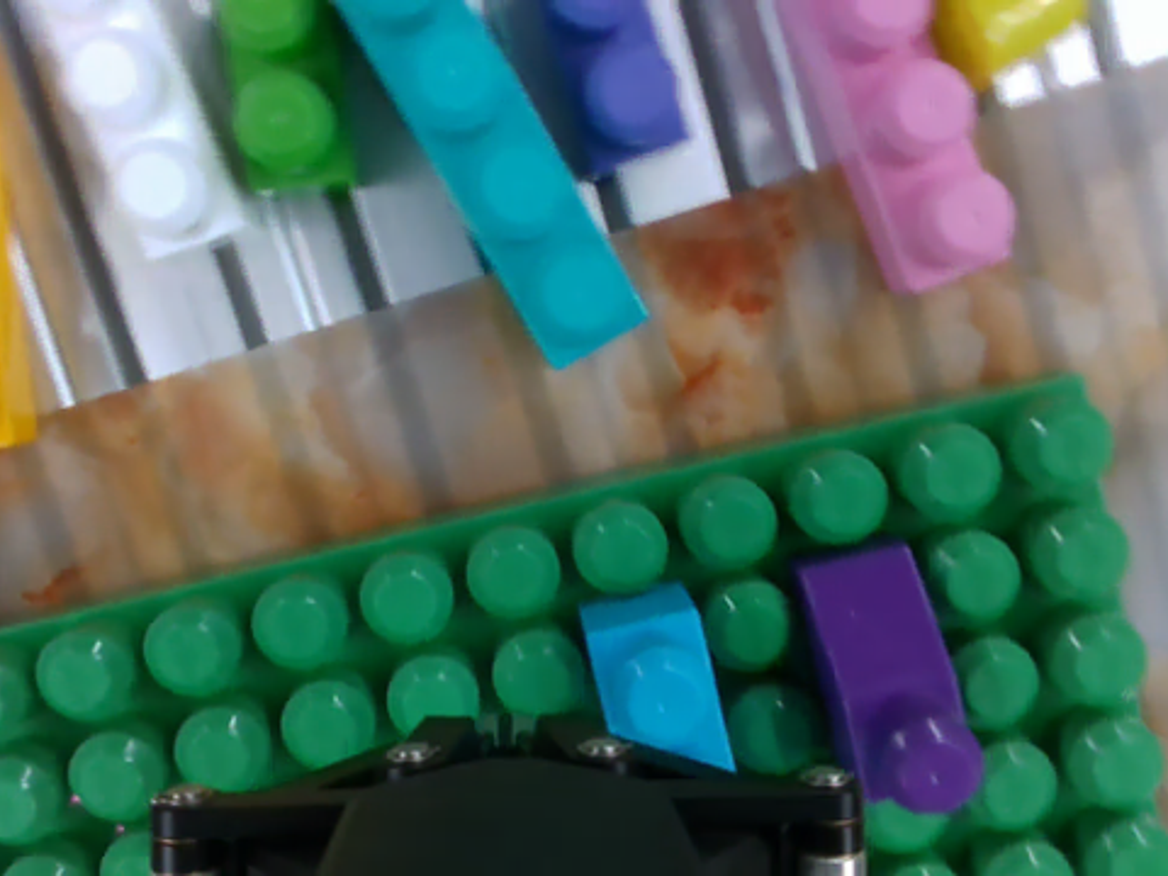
Which side edge of the frame is the green baseplate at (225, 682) farthest from: right or left?
A. right B. left
A. right
Treating the image as a 2D array with row 0 at the bottom, is the purple brick at (906, 743) in a lower-numbered row than the blue brick at (431, 49)?
A. no B. yes
B. yes
Swinging the camera to the right, is the green baseplate lost from view earlier or later than the middle of the current shot?
A. earlier B. later
A. earlier
Which appears later when sweeping across the photo from left to right, the purple brick at (906, 743) or the blue brick at (431, 49)?
A. the blue brick B. the purple brick
B. the purple brick
